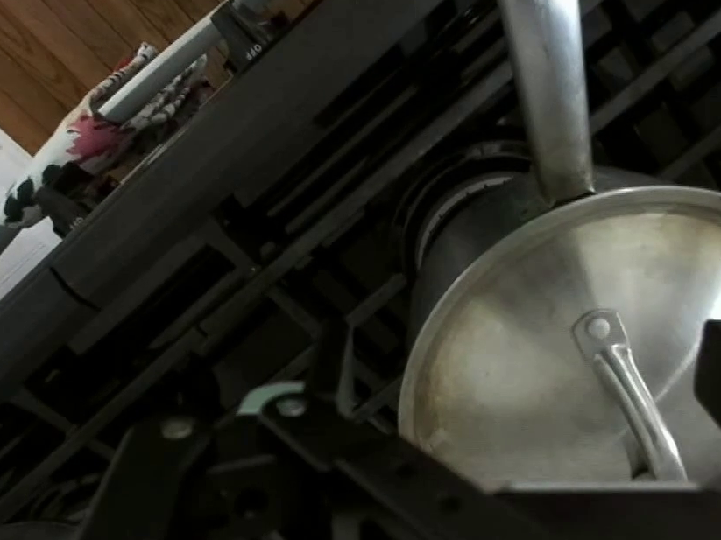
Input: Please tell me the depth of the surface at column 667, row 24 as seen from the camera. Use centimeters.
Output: 34
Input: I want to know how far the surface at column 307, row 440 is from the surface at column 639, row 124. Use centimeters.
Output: 33
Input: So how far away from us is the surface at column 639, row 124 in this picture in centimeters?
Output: 37
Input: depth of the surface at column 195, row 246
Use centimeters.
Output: 34
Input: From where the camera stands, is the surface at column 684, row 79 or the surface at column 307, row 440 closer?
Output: surface at column 307, row 440
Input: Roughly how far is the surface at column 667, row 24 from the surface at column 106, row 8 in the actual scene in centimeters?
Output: 109
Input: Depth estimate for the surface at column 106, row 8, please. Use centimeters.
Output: 117
